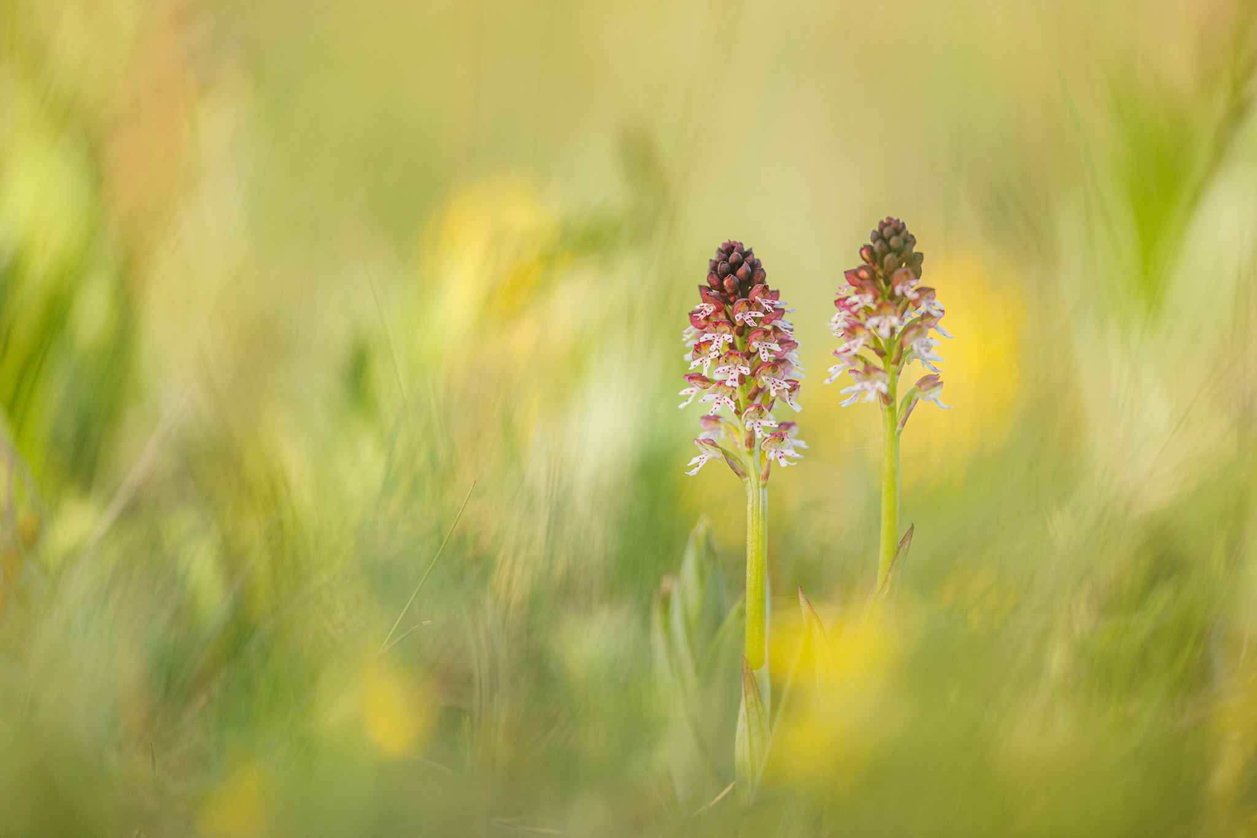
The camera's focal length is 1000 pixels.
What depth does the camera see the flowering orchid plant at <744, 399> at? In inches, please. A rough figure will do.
7 inches
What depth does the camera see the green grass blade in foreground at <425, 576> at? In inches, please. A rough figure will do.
6 inches
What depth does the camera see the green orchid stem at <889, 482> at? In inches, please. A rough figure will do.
7 inches
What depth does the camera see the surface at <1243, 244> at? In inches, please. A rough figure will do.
9 inches
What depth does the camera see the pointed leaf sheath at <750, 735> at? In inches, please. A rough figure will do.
7 inches
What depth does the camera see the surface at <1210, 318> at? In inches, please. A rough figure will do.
9 inches
